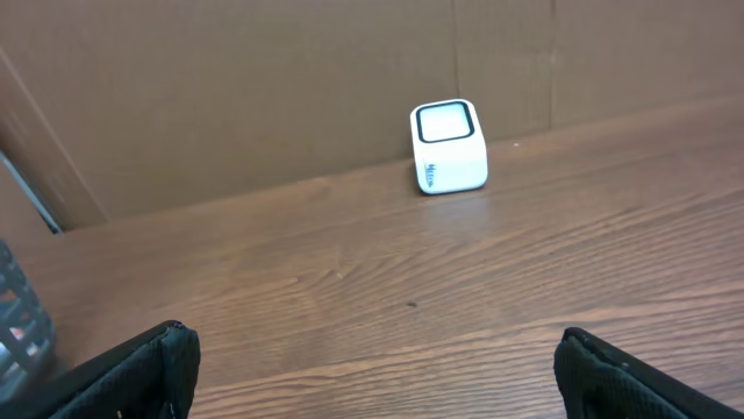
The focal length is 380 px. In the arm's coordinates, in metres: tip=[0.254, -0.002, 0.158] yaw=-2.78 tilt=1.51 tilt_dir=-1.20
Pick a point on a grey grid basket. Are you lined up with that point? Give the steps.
Grey grid basket: at (27, 326)
Spot straight below the gripper: below the image
Offset right in the image: about -0.300 m
Offset up in the image: about 0.148 m
Image right, in the arm's axes = (cos(yaw), sin(yaw)) = (cos(-2.78), sin(-2.78)) = (-0.935, -0.354)
Image up, in the arm's axes = (-sin(yaw), cos(yaw)) = (0.354, -0.935)
Move = offset right * image right + offset up * image up = -0.300 * (-0.935, -0.354) + 0.148 * (0.354, -0.935) = (0.333, -0.032) m
New position = tip + move = (0.254, -0.002) + (0.333, -0.032) = (0.587, -0.034) m
Length of the move = sqrt(0.333^2 + (-0.032)^2) = 0.335 m
Lined up (within 0.02 m)? 0.335 >= 0.02, so no
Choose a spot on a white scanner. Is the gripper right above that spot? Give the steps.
White scanner: at (450, 155)
Spot straight below the gripper: below the image
Offset right in the image: about 0.078 m
Offset up in the image: about 0.385 m
Image right, in the arm's axes = (cos(yaw), sin(yaw)) = (cos(-2.78), sin(-2.78)) = (-0.935, -0.354)
Image up, in the arm's axes = (-sin(yaw), cos(yaw)) = (0.354, -0.935)
Move = offset right * image right + offset up * image up = 0.078 * (-0.935, -0.354) + 0.385 * (0.354, -0.935) = (0.063, -0.388) m
New position = tip + move = (0.254, -0.002) + (0.063, -0.388) = (0.317, -0.390) m
Length of the move = sqrt(0.063^2 + (-0.388)^2) = 0.393 m
Lined up (within 0.02 m)? 0.393 >= 0.02, so no
